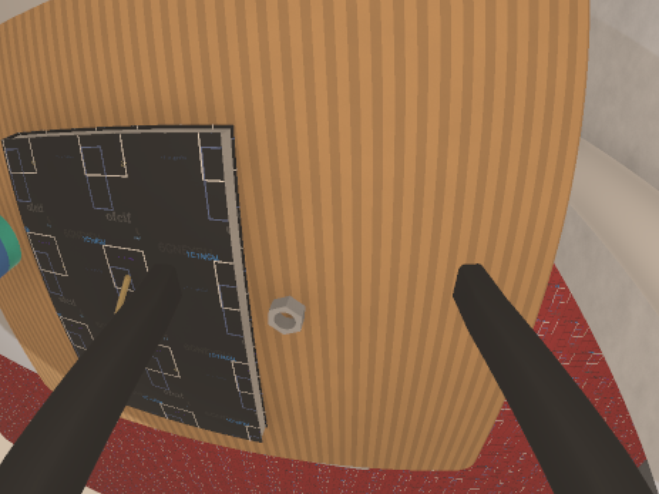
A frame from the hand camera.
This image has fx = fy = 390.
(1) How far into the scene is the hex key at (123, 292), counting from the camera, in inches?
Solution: 8.5
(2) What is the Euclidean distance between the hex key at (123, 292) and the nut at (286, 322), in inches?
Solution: 4.1
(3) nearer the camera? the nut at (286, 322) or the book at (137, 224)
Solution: book
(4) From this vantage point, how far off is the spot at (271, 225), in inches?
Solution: 7.8
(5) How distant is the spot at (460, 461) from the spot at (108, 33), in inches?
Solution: 15.7
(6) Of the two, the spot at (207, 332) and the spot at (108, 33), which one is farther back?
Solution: spot at (207, 332)
